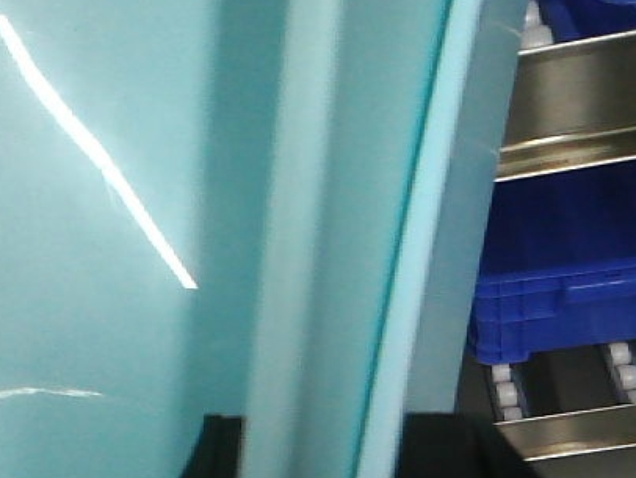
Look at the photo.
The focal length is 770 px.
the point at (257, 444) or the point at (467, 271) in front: The point at (257, 444).
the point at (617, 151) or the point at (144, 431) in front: The point at (144, 431).
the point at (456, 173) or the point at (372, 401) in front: The point at (372, 401).
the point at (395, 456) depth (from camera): 96 mm.
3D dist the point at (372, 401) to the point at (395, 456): 7 mm.
